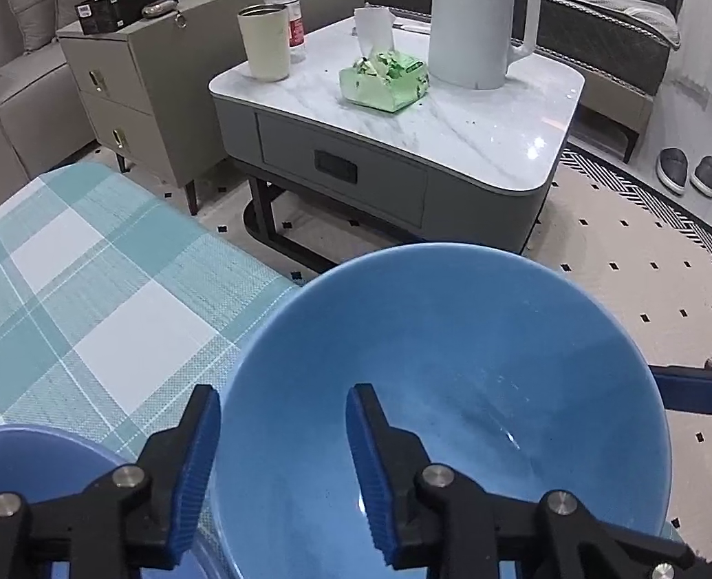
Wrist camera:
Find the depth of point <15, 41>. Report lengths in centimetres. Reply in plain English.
Relative to the camera, point <15, 41> sits at a depth of 105.1 cm.

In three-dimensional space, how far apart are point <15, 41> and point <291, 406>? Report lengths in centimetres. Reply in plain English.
Point <291, 406> lies at a distance from point <15, 41> of about 189.0 cm.

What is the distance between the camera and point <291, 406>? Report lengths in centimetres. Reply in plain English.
Point <291, 406> appears at a camera distance of 16.0 cm.

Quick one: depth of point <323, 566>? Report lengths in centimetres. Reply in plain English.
Measured from the camera, point <323, 566> is 12.9 cm away.

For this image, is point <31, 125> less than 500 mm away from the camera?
no

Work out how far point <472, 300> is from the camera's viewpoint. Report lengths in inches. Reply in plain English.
Looking through the camera, point <472, 300> is about 7.3 in away.

